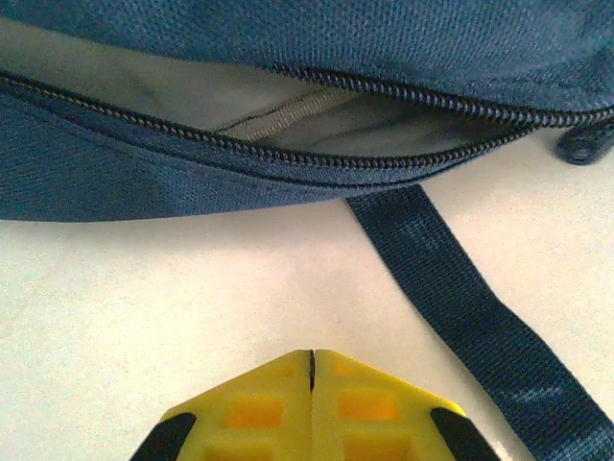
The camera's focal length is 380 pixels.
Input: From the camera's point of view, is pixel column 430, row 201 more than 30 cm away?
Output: no
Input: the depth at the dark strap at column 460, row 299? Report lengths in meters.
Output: Roughly 0.117 m from the viewpoint.
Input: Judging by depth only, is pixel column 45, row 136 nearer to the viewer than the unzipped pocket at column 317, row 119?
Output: yes
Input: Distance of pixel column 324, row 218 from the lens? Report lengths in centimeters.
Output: Pixel column 324, row 218 sits about 12.4 cm away.
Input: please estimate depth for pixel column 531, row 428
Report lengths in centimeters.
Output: I'd estimate 10.6 cm.
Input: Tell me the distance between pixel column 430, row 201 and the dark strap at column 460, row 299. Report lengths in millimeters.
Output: 32 mm or so.
